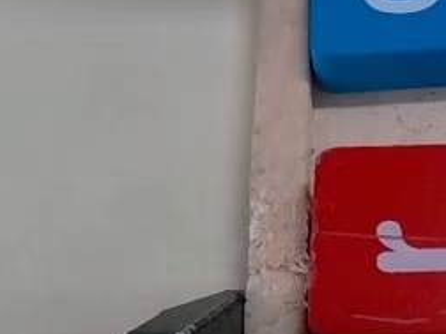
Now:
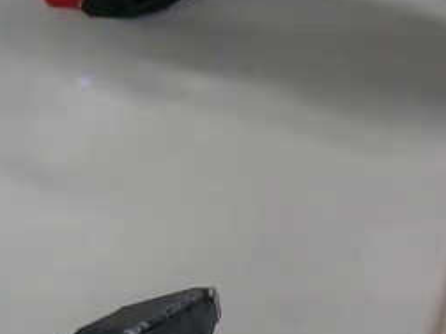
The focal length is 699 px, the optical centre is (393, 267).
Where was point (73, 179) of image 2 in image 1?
out of view
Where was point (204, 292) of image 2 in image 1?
on the gripper
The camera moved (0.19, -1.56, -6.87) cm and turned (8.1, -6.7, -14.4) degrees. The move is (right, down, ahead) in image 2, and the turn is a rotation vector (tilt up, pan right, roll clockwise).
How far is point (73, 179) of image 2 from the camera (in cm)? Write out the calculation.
Match in image 1: out of view, so can't triangulate
Estimated depth ~ 19.9 cm
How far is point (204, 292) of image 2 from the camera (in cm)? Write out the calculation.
Match in image 1: it moves with the camera, so can't triangulate
Estimated depth ~ 9.7 cm
